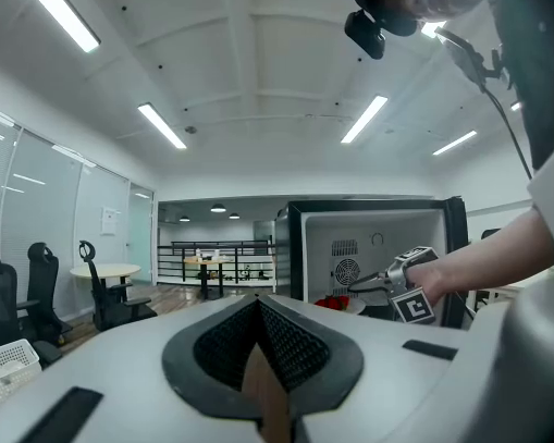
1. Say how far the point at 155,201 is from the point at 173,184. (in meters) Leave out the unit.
0.65
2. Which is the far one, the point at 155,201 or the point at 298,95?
point at 155,201
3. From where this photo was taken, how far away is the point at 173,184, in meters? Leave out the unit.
3.60
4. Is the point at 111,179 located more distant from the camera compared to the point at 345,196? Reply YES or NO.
NO
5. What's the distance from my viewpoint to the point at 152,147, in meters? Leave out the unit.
3.12
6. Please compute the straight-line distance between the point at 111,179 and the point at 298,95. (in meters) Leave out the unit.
3.85
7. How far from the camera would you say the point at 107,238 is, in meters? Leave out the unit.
1.95
